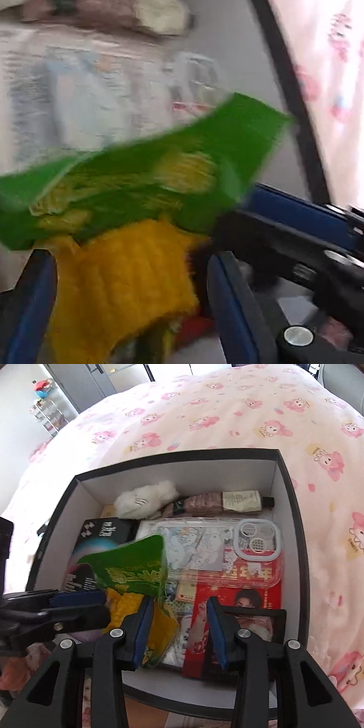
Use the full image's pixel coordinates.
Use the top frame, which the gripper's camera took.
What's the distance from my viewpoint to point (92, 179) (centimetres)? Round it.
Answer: It's roughly 13 centimetres from the lens.
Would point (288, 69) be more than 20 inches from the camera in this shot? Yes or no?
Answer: No.
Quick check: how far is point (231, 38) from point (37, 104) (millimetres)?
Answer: Just about 158 millimetres.
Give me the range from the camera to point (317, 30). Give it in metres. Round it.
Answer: Roughly 0.46 metres.
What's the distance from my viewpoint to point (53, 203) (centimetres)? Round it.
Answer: Estimated at 13 centimetres.
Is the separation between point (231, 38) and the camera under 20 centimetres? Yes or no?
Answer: No.
